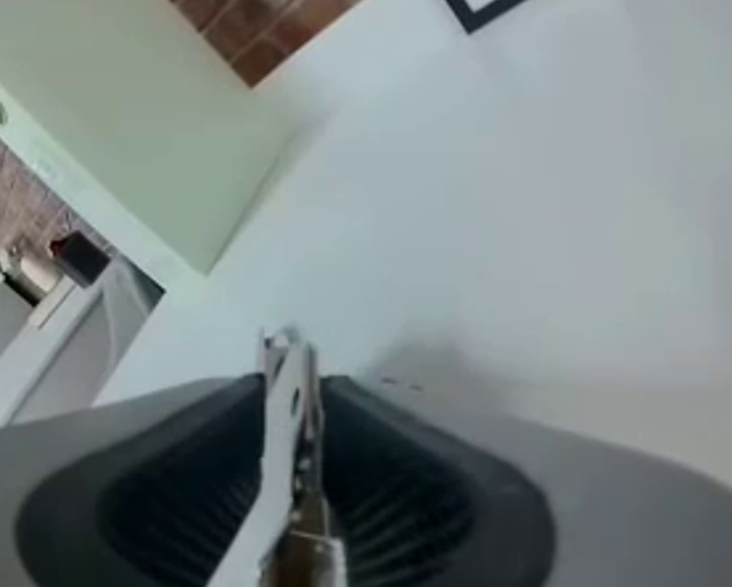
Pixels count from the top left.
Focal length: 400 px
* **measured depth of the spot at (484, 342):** 15.0cm
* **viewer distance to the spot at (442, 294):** 17.4cm
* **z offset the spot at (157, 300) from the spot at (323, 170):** 13.8cm
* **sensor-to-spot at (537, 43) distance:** 23.4cm
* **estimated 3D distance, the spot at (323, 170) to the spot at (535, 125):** 18.8cm
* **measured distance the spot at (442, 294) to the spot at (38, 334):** 124.9cm
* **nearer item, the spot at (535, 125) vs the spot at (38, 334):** The spot at (535, 125)
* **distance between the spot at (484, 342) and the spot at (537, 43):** 21.6cm
